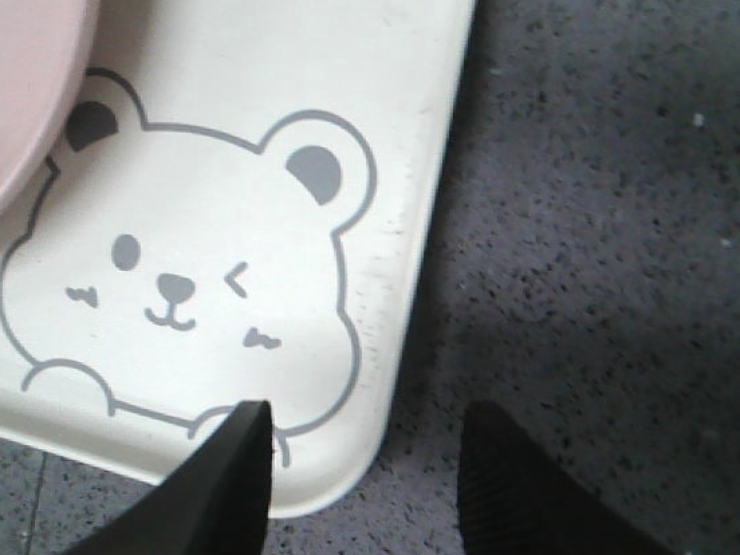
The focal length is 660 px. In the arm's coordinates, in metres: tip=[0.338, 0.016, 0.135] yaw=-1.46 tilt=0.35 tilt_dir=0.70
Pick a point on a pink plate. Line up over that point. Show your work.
Pink plate: at (16, 40)
Where the gripper would land: (409, 375)
Offset right in the picture ≈ -0.117 m
Offset up in the picture ≈ 0.093 m
Picture right, in the arm's axes = (cos(yaw), sin(yaw)) = (cos(-1.46), sin(-1.46)) = (0.111, -0.994)
Picture up, in the arm's axes = (-sin(yaw), cos(yaw)) = (0.994, 0.111)
Move = offset right × picture right + offset up × picture up = -0.117 × (0.111, -0.994) + 0.093 × (0.994, 0.111) = (0.079, 0.127) m
Target = tip + move = (0.338, 0.016) + (0.079, 0.127) = (0.417, 0.143) m
Length of the move = √(0.079² + 0.127²) = 0.150 m
Lined up already (within 0.02 m)? 0.150 ≥ 0.02, so no
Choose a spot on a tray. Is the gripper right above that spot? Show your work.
Tray: at (211, 248)
Where the gripper would land: (409, 375)
Offset right in the picture ≈ -0.058 m
Offset up in the picture ≈ 0.034 m
Picture right, in the arm's axes = (cos(yaw), sin(yaw)) = (cos(-1.46), sin(-1.46)) = (0.111, -0.994)
Picture up, in the arm's axes = (-sin(yaw), cos(yaw)) = (0.994, 0.111)
Move = offset right × picture right + offset up × picture up = -0.058 × (0.111, -0.994) + 0.034 × (0.994, 0.111) = (0.027, 0.061) m
Target = tip + move = (0.338, 0.016) + (0.027, 0.061) = (0.365, 0.077) m
Length of the move = √(0.027² + 0.061²) = 0.067 m
Lined up (within 0.02 m)? 0.067 ≥ 0.02, so no
